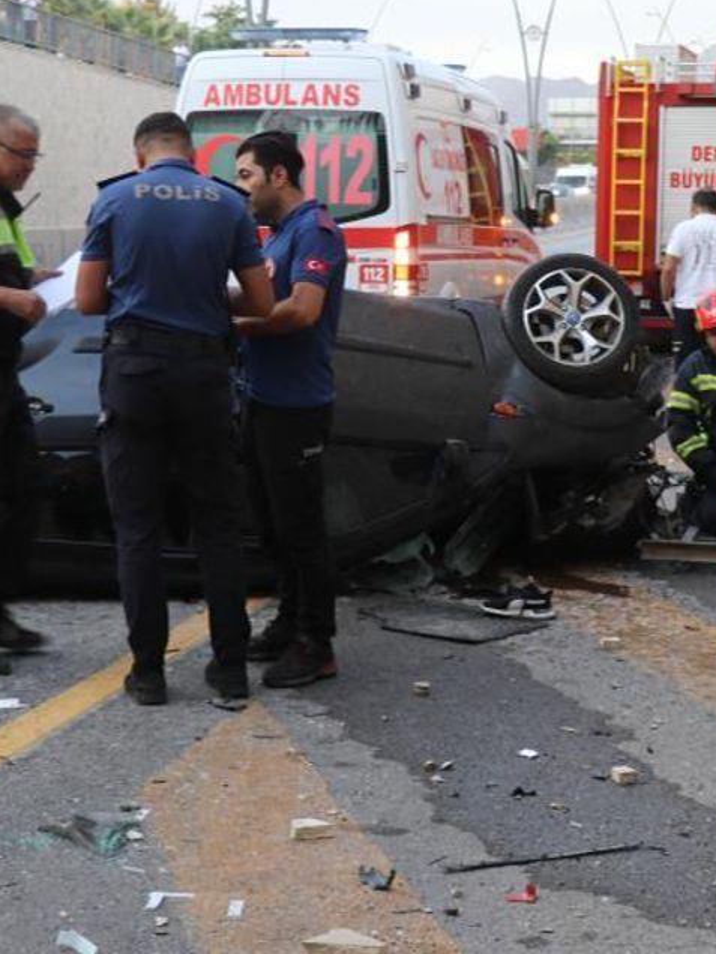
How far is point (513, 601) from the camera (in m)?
8.17
